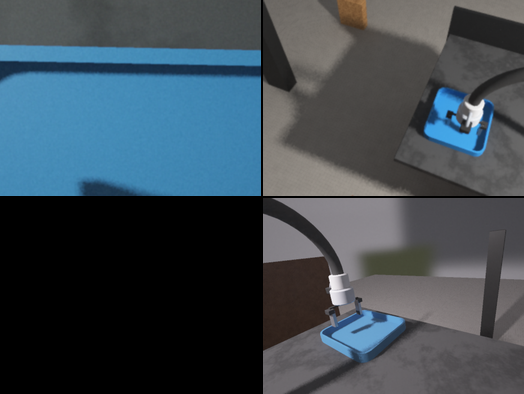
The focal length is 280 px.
**Question:** Let me know whether the surface at 243,150 is farther from the camera than 20 centimeters.
**Answer:** no

**Question:** How do the surface at 21,55 and the surface at 136,174 compare, which is closer to the camera? Tell me briefly.
**Answer:** The surface at 21,55 is in front.

**Question:** At what distance from the camera does the surface at 191,29 appear? Tell me briefly.
**Answer:** 16.0 centimeters, roughly.

**Question:** What distance is the surface at 18,187 from the camera at? Tell me briefly.
**Answer:** Maybe 15.9 centimeters.

